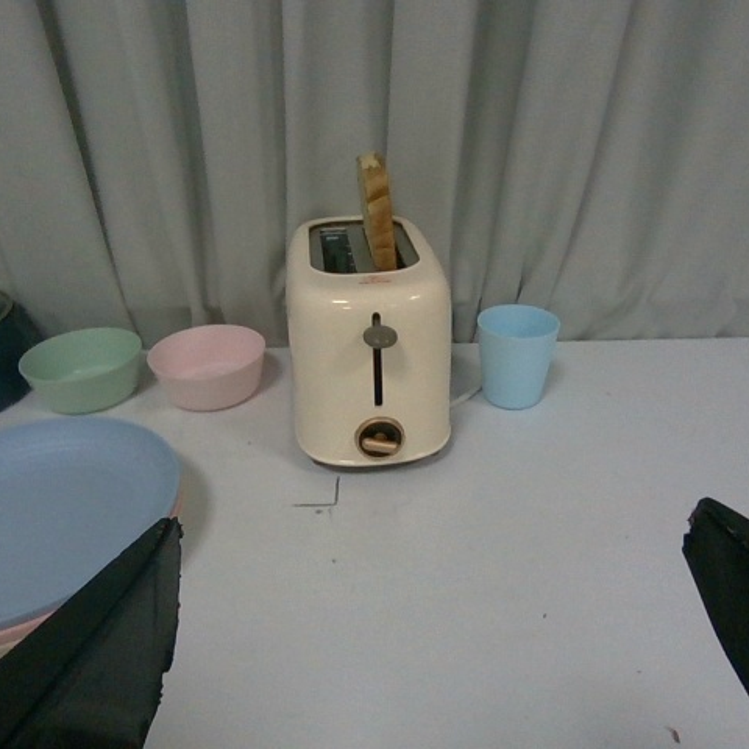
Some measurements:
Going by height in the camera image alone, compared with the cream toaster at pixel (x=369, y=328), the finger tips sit lower.
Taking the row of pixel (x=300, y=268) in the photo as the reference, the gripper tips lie below it.
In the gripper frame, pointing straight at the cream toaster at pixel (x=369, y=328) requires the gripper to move down.
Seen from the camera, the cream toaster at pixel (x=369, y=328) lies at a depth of 44.1 cm.
